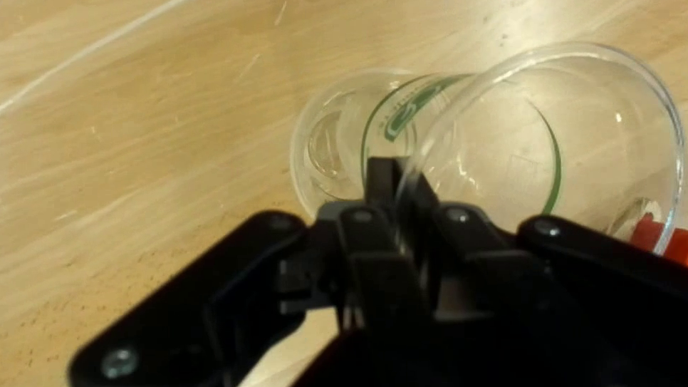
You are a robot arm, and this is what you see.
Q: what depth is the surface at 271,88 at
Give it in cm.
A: Around 37 cm.
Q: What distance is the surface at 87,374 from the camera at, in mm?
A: Looks like 78 mm.
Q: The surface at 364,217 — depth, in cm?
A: The surface at 364,217 sits about 13 cm away.
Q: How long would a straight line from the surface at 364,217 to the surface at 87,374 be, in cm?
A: They're about 7 cm apart.
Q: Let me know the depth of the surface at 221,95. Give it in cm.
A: Looks like 37 cm.
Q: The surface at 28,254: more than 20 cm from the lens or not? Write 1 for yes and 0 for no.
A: 1
